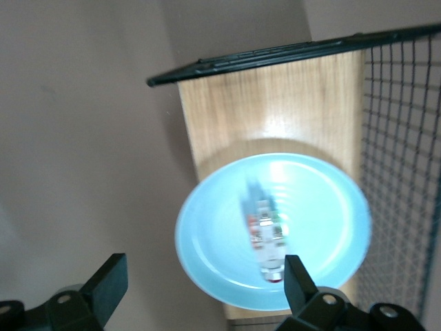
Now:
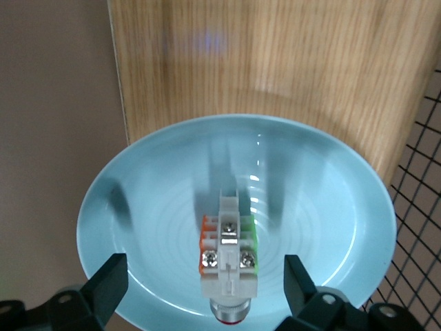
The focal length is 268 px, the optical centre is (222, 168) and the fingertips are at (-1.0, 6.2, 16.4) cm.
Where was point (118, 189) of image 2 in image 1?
[196, 208]
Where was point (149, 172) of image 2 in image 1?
[213, 195]
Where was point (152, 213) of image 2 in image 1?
[216, 219]
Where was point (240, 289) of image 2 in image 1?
[277, 253]
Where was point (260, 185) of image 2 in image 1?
[279, 191]
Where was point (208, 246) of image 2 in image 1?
[253, 230]
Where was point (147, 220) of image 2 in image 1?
[214, 224]
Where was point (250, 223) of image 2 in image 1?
[277, 214]
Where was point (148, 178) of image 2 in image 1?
[213, 199]
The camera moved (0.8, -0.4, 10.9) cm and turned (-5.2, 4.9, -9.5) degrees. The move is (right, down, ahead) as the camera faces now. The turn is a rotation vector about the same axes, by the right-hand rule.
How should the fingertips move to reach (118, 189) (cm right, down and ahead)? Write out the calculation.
In image 1: (196, 208)
Lens distortion: small
With the camera's turn undone = (196, 208) rotated by (5.2, -4.9, 9.5) degrees = (169, 177)
Parallax in x = 169 - 118 = 51 px
Pixels from centre = 169 - 222 = -53 px
Depth = (focal length × move right - pixels from centre × move ahead) / parallax = (268 × 0.8 - (-53) × 10.9) / 51 = (214.4 - (-577.7)) / 51 = 792.1 / 51 = 15.5 cm
Right of the camera = (x - centre x) × depth / focal length = (118 - 222) × 15.5 / 268 = -6.0 cm
Down from the camera = (y - centre y) × depth / focal length = (189 - 168) × 15.5 / 268 = 1.2 cm
Offset = (right, down, depth) - fingertips = (-6.0, 1.2, 15.5) - (-1.0, 6.2, 16.4) = (-5.0, -5.0, -0.9) cm
Between the fingers? no
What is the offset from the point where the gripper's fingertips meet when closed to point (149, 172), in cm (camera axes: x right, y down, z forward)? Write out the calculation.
In image 1: (213, 195)
Lens distortion: small
With the camera's turn undone = (213, 195) rotated by (5.2, -4.9, 9.5) degrees = (188, 167)
Parallax in x = 188 - 149 = 39 px
Pixels from centre = 188 - 222 = -34 px
Depth = (focal length × move right - pixels from centre × move ahead) / parallax = (268 × 0.8 - (-34) × 10.9) / 39 = (214.4 - (-370.6)) / 39 = 585 / 39 = 15.0 cm
Right of the camera = (x - centre x) × depth / focal length = (149 - 222) × 15.0 / 268 = -4.1 cm
Down from the camera = (y - centre y) × depth / focal length = (172 - 168) × 15.0 / 268 = 0.2 cm
Offset = (right, down, depth) - fingertips = (-4.1, 0.2, 15.0) - (-1.0, 6.2, 16.4) = (-3.1, -6.0, -1.4) cm
Between the fingers? no
